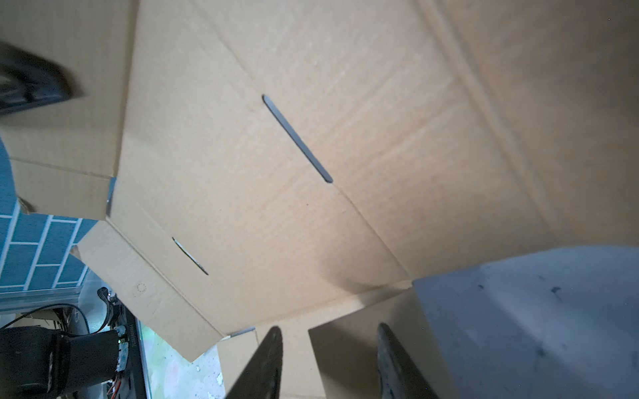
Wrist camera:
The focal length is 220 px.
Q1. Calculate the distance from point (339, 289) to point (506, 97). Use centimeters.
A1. about 10.9 centimeters

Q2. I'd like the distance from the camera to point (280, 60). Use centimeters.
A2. about 7.7 centimeters

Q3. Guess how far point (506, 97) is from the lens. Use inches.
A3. about 2.2 inches

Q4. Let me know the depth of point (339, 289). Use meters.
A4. about 0.131 meters

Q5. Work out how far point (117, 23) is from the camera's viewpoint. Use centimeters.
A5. about 8.9 centimeters

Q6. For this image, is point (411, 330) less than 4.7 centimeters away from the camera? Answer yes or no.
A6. no

